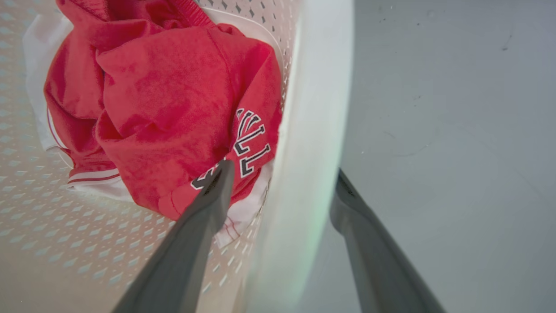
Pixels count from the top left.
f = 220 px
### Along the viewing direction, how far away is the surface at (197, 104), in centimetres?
around 17.0 centimetres

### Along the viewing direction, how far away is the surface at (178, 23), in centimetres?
around 19.2 centimetres

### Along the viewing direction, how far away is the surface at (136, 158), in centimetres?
around 17.2 centimetres

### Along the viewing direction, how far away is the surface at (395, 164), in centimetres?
around 21.7 centimetres

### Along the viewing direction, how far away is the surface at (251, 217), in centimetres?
around 16.9 centimetres

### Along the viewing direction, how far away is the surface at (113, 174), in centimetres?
around 21.2 centimetres

